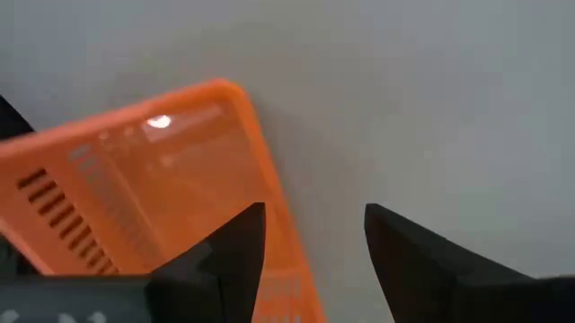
Query: Is the orange basket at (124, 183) still farther away than 30 millimetres along the line the tool tip is pointing? True or false?
Result: True.
Query: Is the orange basket left or right of the gripper, and by how much, in mm? Digits only. Count right as positive.
Result: -117
